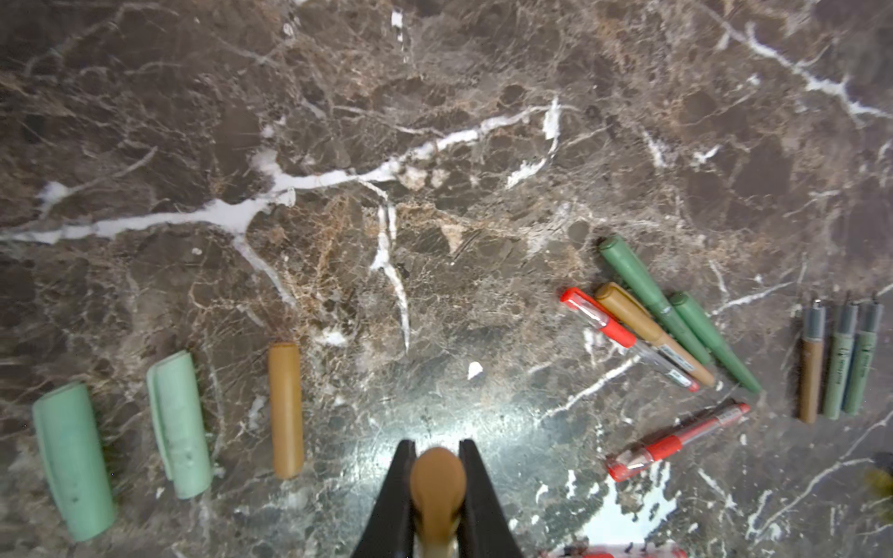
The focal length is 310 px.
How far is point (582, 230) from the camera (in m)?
0.20
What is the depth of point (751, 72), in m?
0.23
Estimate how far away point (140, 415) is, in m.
0.13
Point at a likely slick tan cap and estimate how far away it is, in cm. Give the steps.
Pixel: (437, 482)
Opposite edges: (412, 502), (463, 502)
Size in the image = 463 − 412 = 51 px
True size ≈ 1.1 cm
Distance from the camera = focal length × true size ÷ size in the image = 310 × 1.1 ÷ 51 = 6.7 cm
